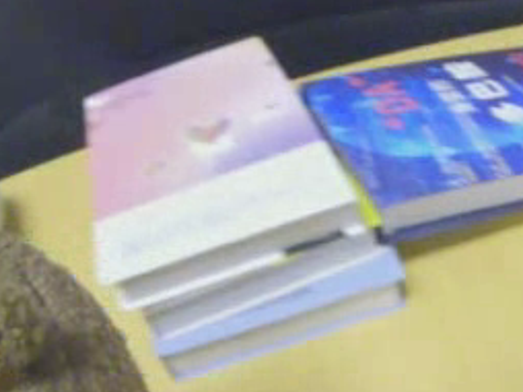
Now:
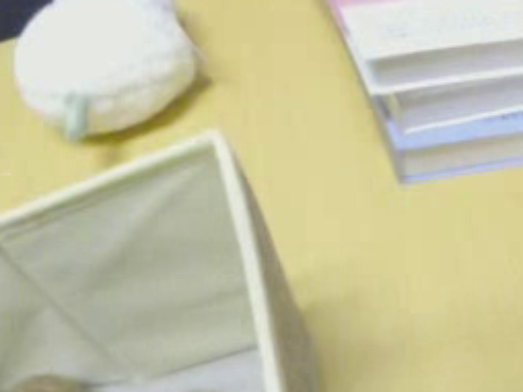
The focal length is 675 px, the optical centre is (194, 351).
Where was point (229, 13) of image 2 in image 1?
[52, 194]
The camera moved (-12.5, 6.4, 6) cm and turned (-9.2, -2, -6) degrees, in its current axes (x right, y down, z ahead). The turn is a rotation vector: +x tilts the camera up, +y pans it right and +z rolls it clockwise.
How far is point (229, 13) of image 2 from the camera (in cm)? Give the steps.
Same point in image 1: (52, 194)
Lens distortion: too large to triangulate
Estimated depth: about 55.1 cm
